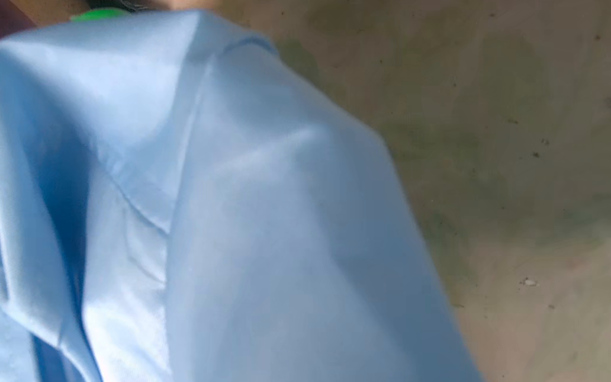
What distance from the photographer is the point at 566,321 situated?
198mm

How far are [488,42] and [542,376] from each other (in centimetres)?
15.3

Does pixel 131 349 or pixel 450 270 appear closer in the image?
pixel 131 349

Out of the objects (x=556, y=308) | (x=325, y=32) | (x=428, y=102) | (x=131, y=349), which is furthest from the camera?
(x=325, y=32)

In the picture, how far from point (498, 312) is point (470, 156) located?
75 millimetres

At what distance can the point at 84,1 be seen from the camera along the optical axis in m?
0.268

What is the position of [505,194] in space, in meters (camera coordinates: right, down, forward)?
(0.096, 0.004, 0.211)

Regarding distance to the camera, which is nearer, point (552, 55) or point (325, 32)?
point (552, 55)

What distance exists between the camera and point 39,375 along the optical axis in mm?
108

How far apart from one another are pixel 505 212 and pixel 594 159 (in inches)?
1.52

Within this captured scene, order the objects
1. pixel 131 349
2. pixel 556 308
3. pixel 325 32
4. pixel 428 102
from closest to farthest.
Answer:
pixel 131 349
pixel 556 308
pixel 428 102
pixel 325 32

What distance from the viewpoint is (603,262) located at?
0.636 feet

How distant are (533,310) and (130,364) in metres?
0.188

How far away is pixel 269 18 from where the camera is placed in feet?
0.885

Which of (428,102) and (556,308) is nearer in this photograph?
(556,308)

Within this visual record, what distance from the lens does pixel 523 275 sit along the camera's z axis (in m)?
0.206

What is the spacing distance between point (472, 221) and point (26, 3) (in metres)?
0.286

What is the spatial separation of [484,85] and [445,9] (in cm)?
4.1

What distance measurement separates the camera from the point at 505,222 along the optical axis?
211 mm

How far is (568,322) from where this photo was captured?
0.198m

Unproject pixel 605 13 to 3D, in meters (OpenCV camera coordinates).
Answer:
(0.123, -0.066, 0.199)

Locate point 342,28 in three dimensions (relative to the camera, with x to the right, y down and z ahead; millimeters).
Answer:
(18, -83, 249)

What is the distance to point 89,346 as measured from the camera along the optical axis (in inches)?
4.52
